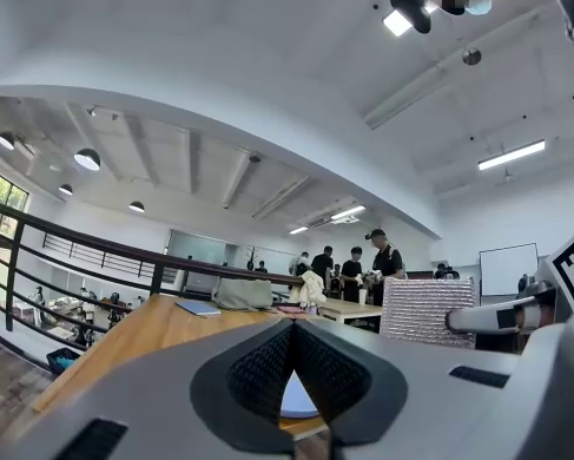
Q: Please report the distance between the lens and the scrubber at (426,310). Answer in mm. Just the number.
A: 181
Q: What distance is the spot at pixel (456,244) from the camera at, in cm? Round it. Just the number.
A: 293
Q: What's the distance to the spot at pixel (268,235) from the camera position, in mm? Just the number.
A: 5251
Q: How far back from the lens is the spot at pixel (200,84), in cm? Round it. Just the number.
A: 134
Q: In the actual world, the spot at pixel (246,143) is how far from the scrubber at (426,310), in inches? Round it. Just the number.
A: 70
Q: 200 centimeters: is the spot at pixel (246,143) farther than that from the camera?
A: no
